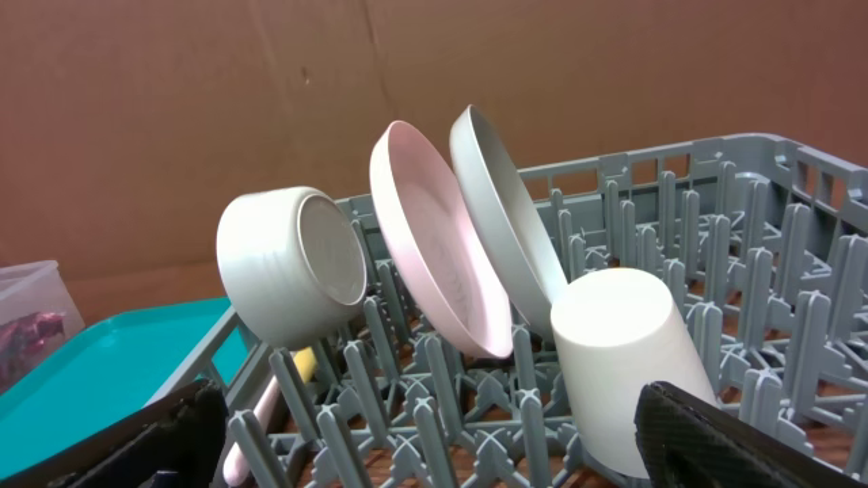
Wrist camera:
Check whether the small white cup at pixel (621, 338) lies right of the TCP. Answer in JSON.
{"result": true}
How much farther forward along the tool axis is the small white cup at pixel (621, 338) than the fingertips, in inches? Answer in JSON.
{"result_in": 3.3}
